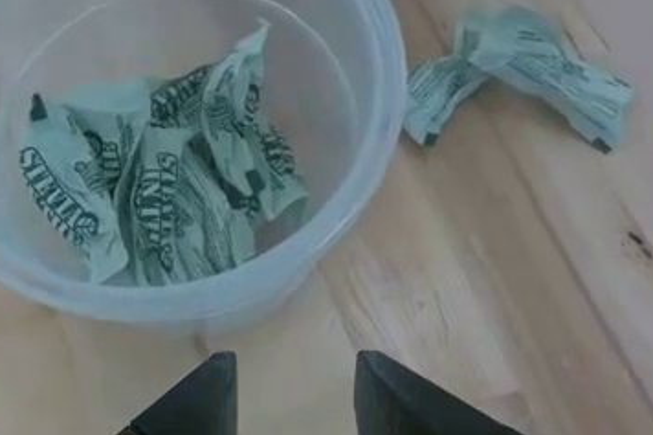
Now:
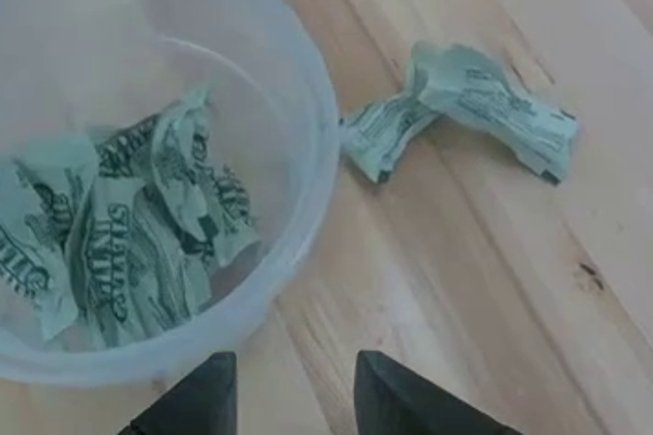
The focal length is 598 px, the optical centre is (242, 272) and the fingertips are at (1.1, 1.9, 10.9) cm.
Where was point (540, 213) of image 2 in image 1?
[589, 181]
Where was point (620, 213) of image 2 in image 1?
out of view
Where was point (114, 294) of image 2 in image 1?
[162, 243]
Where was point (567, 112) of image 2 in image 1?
[620, 79]
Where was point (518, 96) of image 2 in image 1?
[571, 60]
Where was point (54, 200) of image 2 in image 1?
[103, 148]
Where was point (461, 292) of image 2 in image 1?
[506, 258]
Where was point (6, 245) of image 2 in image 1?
[56, 189]
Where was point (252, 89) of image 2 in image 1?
[313, 42]
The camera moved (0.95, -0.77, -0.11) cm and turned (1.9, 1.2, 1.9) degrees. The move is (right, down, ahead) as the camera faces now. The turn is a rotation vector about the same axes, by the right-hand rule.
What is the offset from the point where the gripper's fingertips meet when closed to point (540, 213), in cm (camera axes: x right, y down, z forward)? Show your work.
Same point in image 1: (589, 181)
Lens distortion: small
With the camera's turn undone = (589, 181) rotated by (-1.9, -1.2, -1.9) degrees = (568, 191)
Parallax in x = 568 - 540 = 28 px
Pixels from centre = 568 - 242 = 326 px
Depth = (focal length * move right - pixels from centre * move ahead) / parallax = (598 * 0.95 - 326 * (-0.11)) / 28 = (568.1 - (-35.86)) / 28 = 603.96 / 28 = 21.6 cm
Right of the camera ≈ 10.9 cm
Down from the camera ≈ -2.2 cm
From the fingertips = (right, down, depth) - fingertips = (10.9, -2.2, 21.6) - (1.1, 1.9, 10.9) = (9.8, -4.1, 10.7) cm
Between the fingers? no
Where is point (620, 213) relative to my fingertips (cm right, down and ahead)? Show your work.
Same point in image 1: out of view, so can't triangulate
Depth ≈ 20.5 cm
Right of the camera = (x - centre x) * depth / focal length = (620 - 242) * 20.5 / 598 = 13.0 cm
Down from the camera = (y - centre y) * depth / focal length = (213 - 272) * 20.5 / 598 = -2.0 cm
From the fingertips = (right, down, depth) - fingertips = (13.0, -2.0, 20.5) - (1.1, 1.9, 10.9) = (11.9, -3.9, 9.6) cm
Between the fingers? no
